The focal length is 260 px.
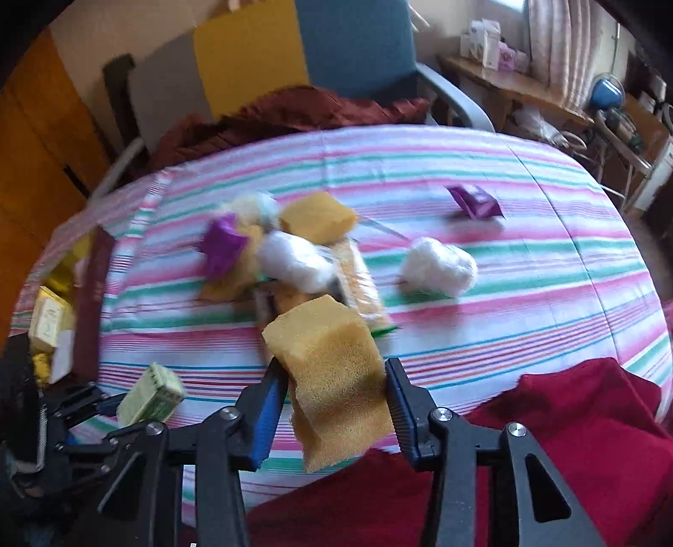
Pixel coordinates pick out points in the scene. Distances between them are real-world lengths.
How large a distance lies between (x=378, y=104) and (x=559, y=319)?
1.963 ft

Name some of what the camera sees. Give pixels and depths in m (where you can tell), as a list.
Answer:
- crimson fabric sheet (568,422)
- yellow rectangular foam sponge (335,376): 0.098 m
- small purple wrapper (474,202): 0.250 m
- white cotton wad (436,269): 0.206 m

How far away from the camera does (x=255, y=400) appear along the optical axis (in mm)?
78

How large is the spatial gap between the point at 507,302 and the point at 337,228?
183 mm

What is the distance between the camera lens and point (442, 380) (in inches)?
7.29

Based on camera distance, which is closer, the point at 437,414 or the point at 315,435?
the point at 437,414

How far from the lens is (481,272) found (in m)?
0.236

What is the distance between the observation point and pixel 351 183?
0.326m

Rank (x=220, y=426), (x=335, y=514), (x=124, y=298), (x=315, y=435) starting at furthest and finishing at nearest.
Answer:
(x=124, y=298), (x=335, y=514), (x=315, y=435), (x=220, y=426)

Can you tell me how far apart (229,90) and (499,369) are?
106.0cm

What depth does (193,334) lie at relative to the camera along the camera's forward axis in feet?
0.763

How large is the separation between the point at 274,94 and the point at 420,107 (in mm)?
335

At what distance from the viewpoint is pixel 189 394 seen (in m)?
0.198

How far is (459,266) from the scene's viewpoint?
7.83 inches

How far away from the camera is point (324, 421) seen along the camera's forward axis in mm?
94

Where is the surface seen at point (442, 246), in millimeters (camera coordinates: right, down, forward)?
(91, -24, 213)

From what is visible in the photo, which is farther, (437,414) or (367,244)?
(367,244)

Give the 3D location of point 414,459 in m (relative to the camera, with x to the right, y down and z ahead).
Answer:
(0.022, 0.052, 0.058)
